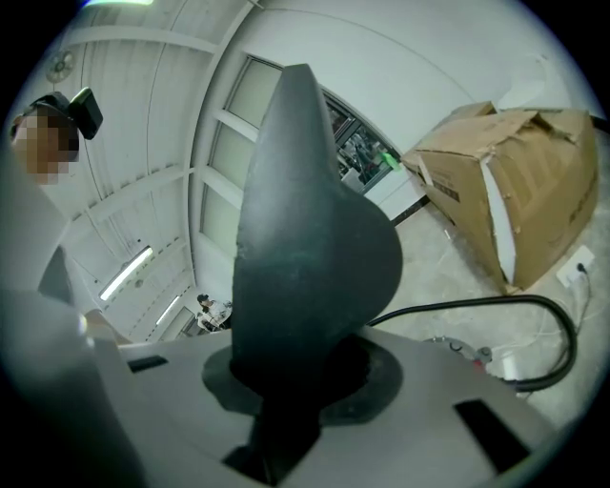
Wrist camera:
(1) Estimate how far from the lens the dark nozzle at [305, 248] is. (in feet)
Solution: 0.2 feet
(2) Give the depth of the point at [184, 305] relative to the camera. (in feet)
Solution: 13.1 feet
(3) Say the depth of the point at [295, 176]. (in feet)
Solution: 0.2 feet
